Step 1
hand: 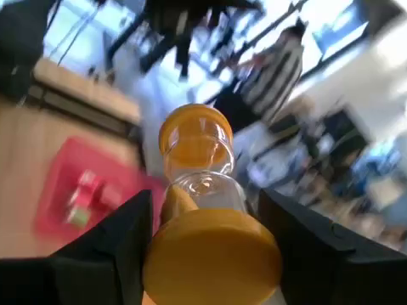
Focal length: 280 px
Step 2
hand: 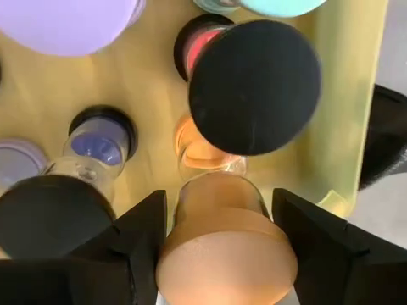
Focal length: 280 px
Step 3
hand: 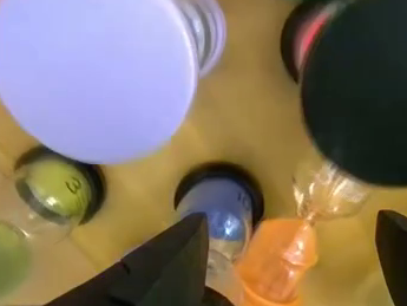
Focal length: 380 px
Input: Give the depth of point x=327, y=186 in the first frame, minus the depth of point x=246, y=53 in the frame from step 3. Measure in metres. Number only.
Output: 3.17
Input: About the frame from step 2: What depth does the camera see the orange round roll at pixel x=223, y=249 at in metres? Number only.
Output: 0.07
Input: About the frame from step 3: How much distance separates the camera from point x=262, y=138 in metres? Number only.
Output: 0.19
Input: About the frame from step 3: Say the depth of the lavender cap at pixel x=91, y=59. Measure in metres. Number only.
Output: 0.08
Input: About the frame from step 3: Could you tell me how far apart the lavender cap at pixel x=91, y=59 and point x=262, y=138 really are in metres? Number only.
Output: 0.12
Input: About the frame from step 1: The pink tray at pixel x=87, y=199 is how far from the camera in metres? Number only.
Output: 0.51
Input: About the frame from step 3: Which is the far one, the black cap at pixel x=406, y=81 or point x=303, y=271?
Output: point x=303, y=271
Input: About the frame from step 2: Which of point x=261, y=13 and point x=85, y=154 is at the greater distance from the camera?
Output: point x=85, y=154
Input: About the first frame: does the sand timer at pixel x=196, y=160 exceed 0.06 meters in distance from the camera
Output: Yes.
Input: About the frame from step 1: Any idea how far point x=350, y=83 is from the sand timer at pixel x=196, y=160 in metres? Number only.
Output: 4.25
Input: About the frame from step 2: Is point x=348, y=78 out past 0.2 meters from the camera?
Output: No.
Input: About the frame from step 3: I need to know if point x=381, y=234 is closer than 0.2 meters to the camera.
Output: Yes.
